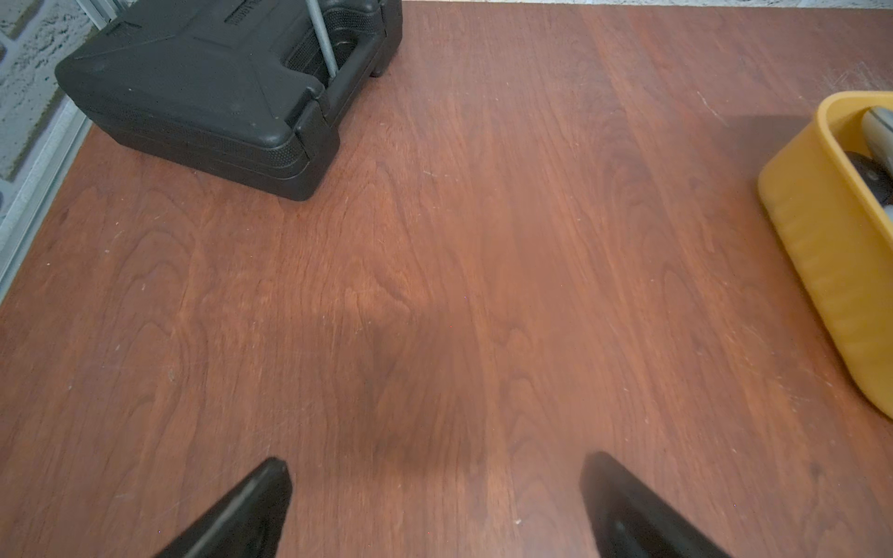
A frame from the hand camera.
sideways + vertical offset from gripper axis to the flat black hard case at (203, 92)
Reply in plain English. -> Needs 16.7 centimeters to the left and 10.2 centimeters up to point at the flat black hard case at (203, 92).
How far ahead along the tool axis is the flat black hard case at (203, 92) from the TCP? Tell me briefly. -> Approx. 19.2 centimeters.
